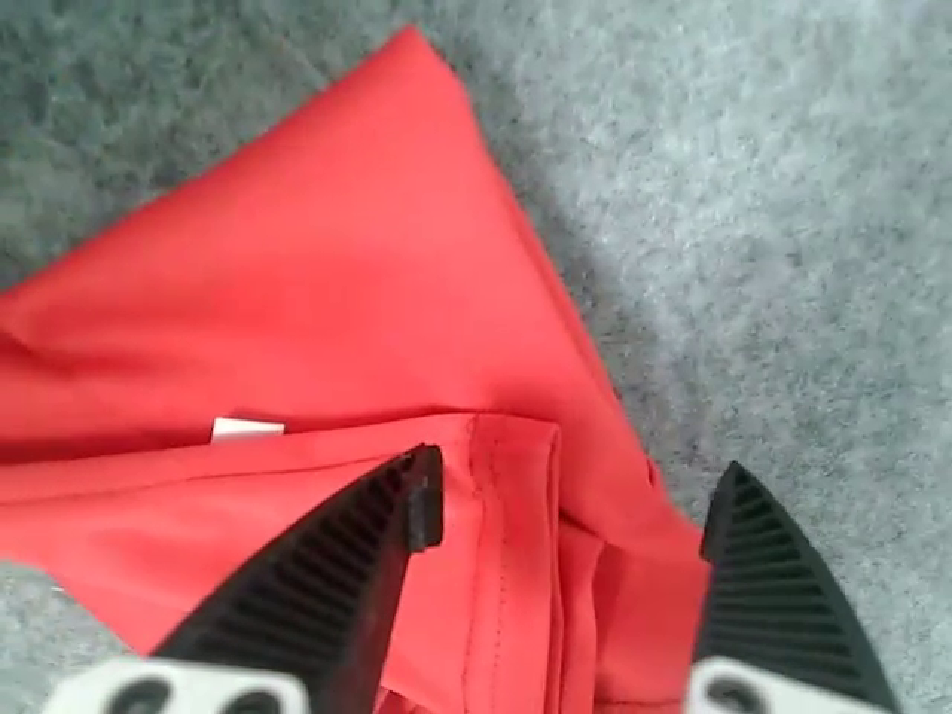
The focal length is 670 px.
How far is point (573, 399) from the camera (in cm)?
14.6
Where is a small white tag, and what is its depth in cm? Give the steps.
Pixel: (244, 432)
Edges: (213, 430), (278, 422)
Size in pixels = √((278 - 213)² + (430 - 422)²) = 65 px
Real size ≈ 1.3 cm
Distance = focal length × real size / size in pixels = 670 × 1.3 / 65 = 13.4 cm
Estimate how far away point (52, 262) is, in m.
0.13
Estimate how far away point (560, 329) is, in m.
0.14
